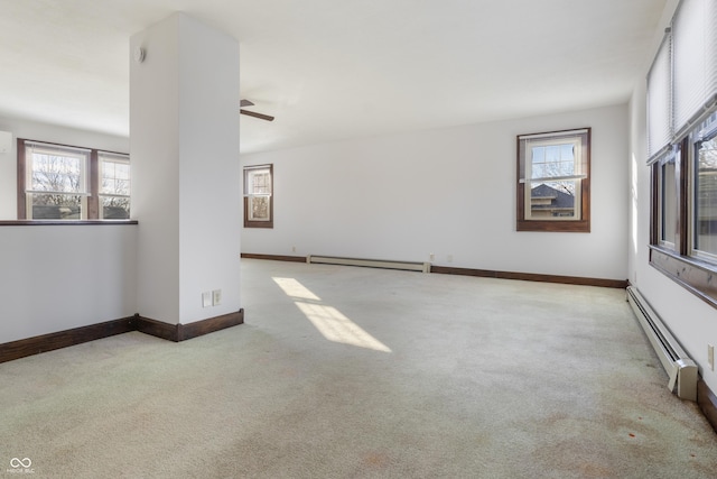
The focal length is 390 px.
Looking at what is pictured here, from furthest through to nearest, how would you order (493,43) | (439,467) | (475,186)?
(475,186)
(493,43)
(439,467)

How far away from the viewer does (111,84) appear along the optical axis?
4.59m

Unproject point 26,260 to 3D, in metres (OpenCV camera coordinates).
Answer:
(-2.37, 0.15, 2.76)

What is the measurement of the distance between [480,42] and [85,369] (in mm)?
4025

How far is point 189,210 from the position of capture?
3.13 m

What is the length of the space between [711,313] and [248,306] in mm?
3759

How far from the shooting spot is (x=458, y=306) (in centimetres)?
426

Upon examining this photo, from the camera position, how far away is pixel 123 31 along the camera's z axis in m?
3.29

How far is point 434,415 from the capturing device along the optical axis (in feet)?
6.14

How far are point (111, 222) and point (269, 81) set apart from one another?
7.83ft

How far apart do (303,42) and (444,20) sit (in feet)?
4.14

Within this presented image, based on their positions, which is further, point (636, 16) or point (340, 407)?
point (636, 16)

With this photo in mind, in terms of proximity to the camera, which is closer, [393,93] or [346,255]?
[393,93]

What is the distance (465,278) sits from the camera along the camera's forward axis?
6312 millimetres

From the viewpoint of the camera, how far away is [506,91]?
16.1 ft

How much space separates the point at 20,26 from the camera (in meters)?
3.17

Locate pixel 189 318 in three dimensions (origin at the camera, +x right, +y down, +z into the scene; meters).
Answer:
(-1.36, 0.63, 3.13)

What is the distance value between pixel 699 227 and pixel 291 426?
8.83ft

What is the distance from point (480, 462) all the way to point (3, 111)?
759 centimetres

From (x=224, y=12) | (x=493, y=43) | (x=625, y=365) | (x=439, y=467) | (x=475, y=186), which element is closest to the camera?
(x=439, y=467)

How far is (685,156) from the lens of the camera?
252 centimetres

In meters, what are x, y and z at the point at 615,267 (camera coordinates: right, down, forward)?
(3.68, 0.40, 5.55)

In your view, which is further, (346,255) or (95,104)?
(346,255)
